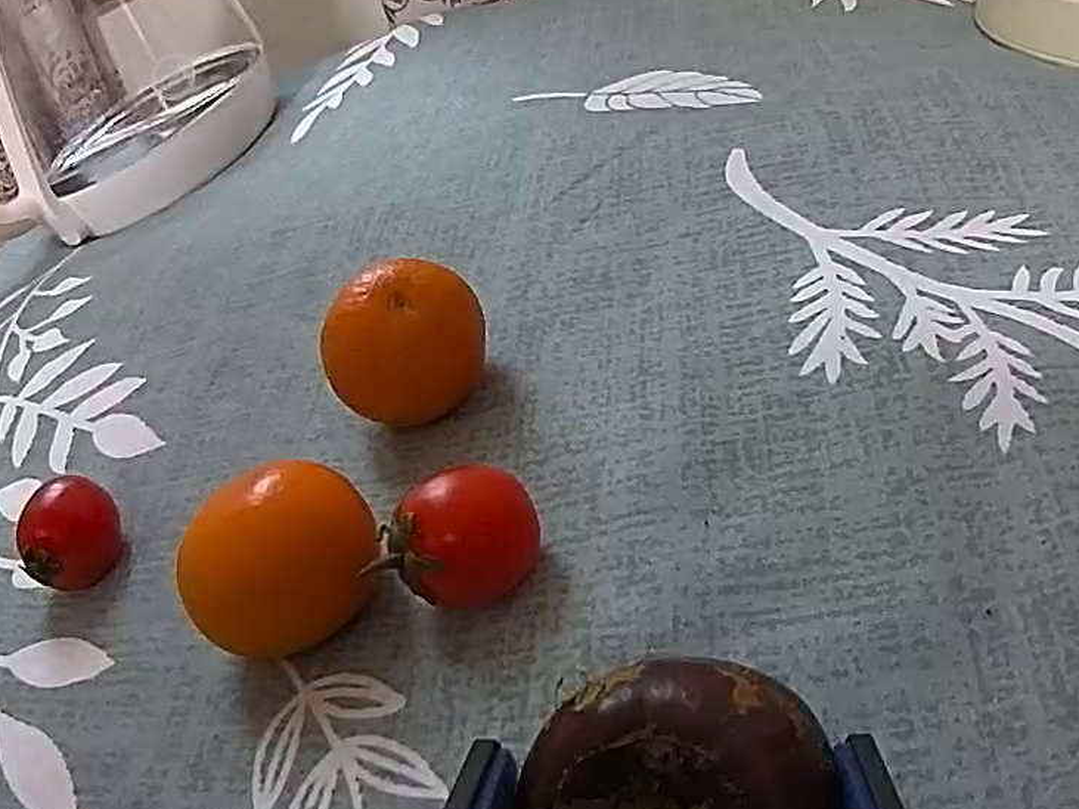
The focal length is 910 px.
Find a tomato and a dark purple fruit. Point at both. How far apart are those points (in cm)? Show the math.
Tomato: at (462, 538), depth ≈ 15.9 cm
Dark purple fruit: at (676, 792), depth ≈ 10.7 cm
Gap across the image ≈ 4.8 cm
Depth gap = 15.9 − 10.7 = 5.2 cm
Total distance = √(gap across the image² + depth gap²) = √(4.8² + 5.2²) = 7.1 cm
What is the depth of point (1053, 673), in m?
0.135
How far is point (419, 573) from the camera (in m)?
0.160
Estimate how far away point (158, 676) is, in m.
0.176
